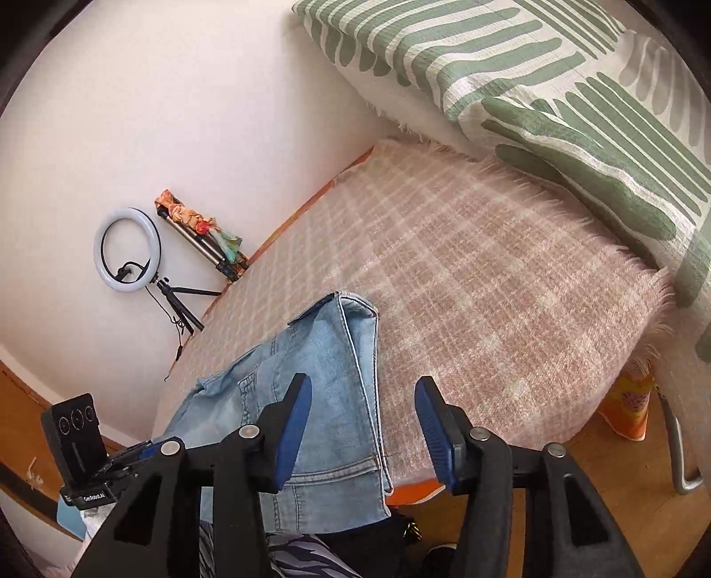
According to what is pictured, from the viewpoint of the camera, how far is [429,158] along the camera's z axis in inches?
13.91

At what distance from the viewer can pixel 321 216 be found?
0.50 m

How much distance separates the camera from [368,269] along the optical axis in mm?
297

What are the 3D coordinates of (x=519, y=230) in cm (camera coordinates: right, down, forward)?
(13.1, -6.4, 18.9)

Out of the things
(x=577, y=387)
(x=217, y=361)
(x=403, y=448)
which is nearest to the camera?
(x=577, y=387)

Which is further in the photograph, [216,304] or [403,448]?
[216,304]

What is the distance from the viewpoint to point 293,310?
36.1 centimetres

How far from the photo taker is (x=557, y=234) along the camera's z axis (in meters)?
0.16

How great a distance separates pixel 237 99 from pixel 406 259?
1.859 ft

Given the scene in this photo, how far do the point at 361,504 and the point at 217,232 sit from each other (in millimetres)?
660

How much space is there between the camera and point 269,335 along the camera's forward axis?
0.37 m

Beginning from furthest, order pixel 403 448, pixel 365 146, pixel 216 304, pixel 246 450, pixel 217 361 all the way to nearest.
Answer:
1. pixel 216 304
2. pixel 365 146
3. pixel 217 361
4. pixel 403 448
5. pixel 246 450

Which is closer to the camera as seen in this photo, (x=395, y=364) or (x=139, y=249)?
(x=395, y=364)

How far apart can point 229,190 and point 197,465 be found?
688mm

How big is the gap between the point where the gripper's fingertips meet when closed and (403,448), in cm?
7.2

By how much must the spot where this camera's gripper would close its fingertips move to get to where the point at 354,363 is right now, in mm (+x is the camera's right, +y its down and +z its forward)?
(-4, 5, 74)

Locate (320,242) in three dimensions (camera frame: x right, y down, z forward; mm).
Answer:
(-60, -106, 429)

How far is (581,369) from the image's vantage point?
114mm

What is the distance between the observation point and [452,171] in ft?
0.97

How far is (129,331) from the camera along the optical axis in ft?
2.62

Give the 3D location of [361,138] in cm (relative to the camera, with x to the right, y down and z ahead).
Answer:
(0.7, -40.6, 56.5)

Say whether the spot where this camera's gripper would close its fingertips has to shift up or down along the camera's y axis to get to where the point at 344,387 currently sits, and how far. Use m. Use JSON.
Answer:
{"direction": "down", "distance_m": 0.023}

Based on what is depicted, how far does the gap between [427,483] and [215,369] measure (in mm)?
445

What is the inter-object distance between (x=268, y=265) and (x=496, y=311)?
1.580ft

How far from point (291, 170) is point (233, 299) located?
0.34 m

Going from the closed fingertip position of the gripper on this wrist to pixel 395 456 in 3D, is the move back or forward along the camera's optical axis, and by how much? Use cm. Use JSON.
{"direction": "forward", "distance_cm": 3.4}

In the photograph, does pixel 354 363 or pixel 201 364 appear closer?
pixel 354 363
